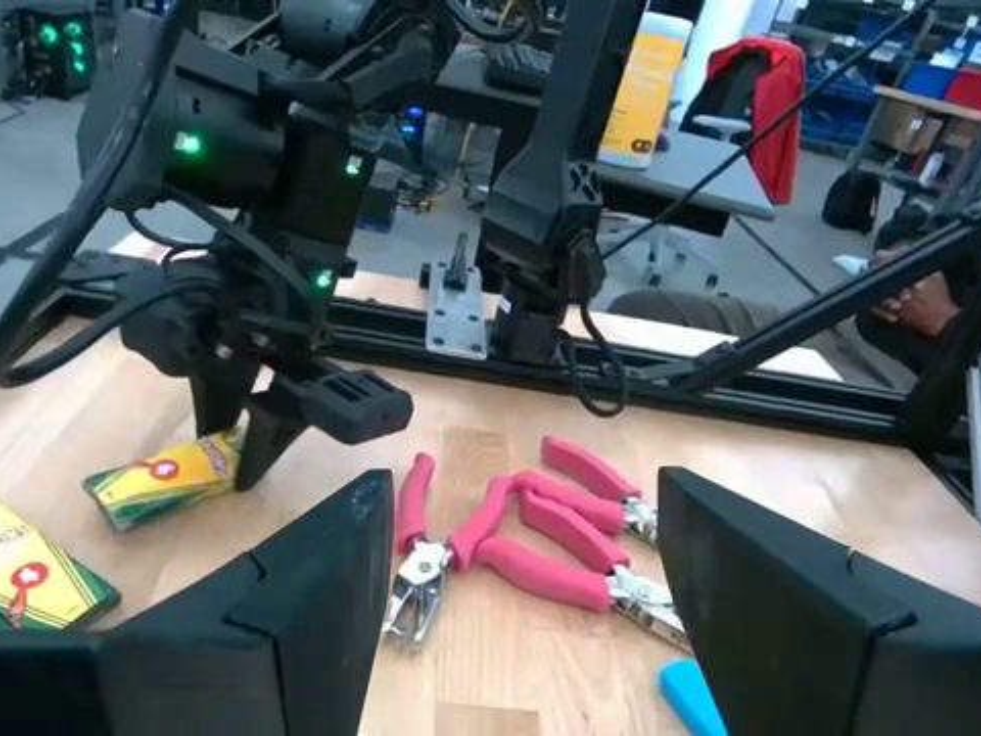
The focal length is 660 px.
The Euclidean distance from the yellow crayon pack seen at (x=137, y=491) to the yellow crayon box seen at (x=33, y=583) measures 6.6 cm.
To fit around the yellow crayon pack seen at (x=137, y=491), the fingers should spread 3.3 cm.
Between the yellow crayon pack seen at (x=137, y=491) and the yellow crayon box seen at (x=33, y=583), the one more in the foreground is the yellow crayon box.
